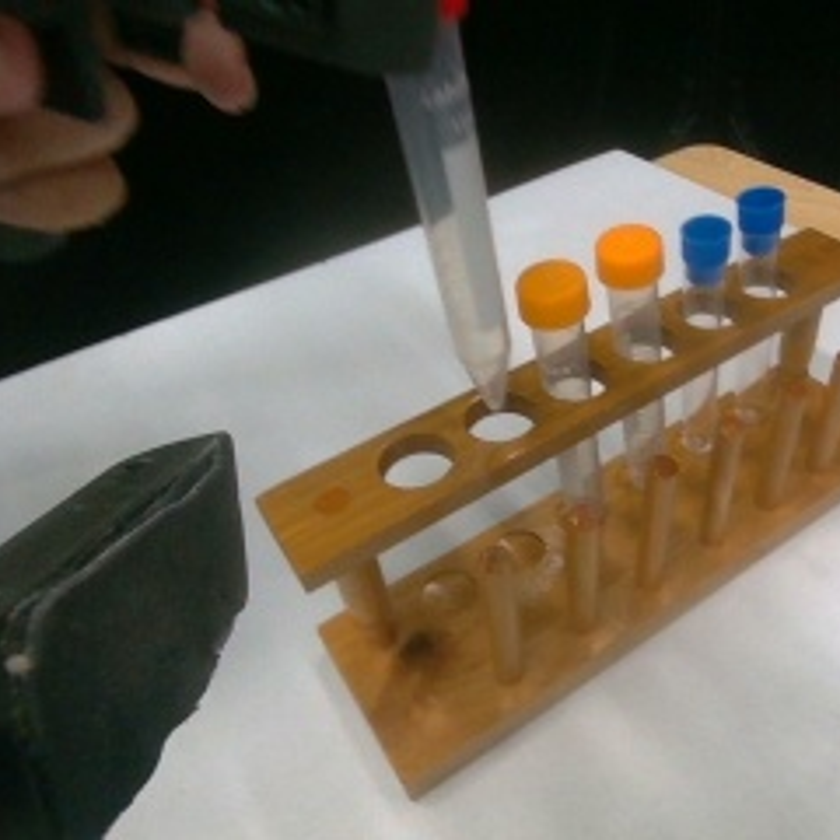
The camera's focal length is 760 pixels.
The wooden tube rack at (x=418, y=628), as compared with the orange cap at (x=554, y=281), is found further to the left in the image.
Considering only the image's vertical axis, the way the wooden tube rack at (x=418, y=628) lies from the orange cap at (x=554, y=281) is down.
